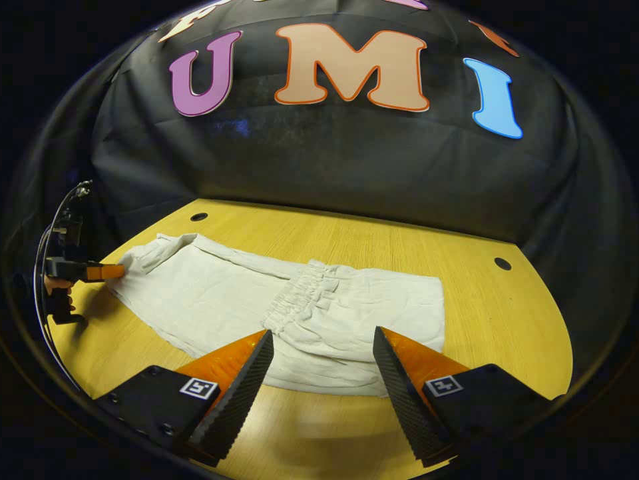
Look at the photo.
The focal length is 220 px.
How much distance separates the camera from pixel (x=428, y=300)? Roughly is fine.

~28 centimeters

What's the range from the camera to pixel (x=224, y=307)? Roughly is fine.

~29 centimeters

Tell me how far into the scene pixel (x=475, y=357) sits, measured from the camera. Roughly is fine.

~20 centimeters

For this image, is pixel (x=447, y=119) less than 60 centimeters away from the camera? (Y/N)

Y

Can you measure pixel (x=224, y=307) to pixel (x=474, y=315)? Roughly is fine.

~42 centimeters

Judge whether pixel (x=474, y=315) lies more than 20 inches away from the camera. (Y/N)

N

